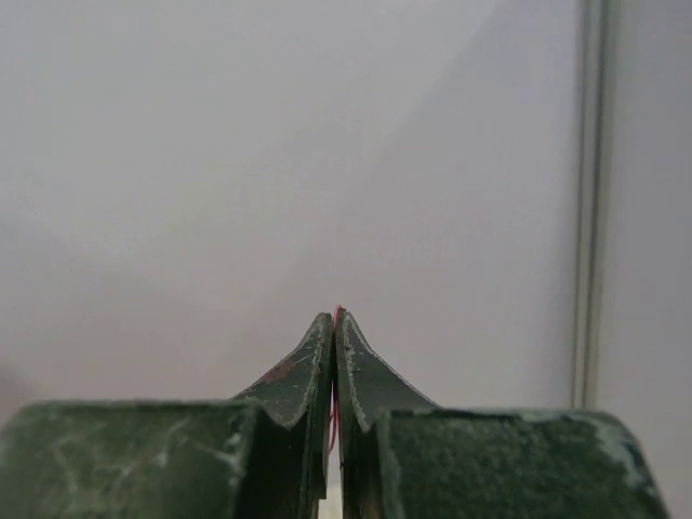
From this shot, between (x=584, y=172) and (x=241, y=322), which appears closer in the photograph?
(x=584, y=172)

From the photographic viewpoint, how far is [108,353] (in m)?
0.733

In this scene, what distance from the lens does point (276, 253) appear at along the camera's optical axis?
26.22 inches

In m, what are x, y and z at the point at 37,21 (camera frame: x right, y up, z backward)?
(-0.393, 0.309, -0.535)

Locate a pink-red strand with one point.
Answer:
(334,411)

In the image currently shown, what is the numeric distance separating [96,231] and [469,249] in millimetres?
580

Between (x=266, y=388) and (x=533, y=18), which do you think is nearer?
(x=266, y=388)

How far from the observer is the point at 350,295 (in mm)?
697

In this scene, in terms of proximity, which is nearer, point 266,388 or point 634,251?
point 266,388

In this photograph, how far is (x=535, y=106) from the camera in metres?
0.588

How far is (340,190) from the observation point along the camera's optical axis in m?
0.629

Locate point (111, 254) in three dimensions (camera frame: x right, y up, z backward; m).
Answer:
(-0.368, 0.013, -0.662)

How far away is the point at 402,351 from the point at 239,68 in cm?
51.3

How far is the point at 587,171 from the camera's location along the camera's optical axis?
61.6cm

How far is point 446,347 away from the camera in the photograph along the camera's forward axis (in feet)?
2.432

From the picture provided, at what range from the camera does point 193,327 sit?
2.348 feet

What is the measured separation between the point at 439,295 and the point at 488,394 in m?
0.233

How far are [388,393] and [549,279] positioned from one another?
697 millimetres
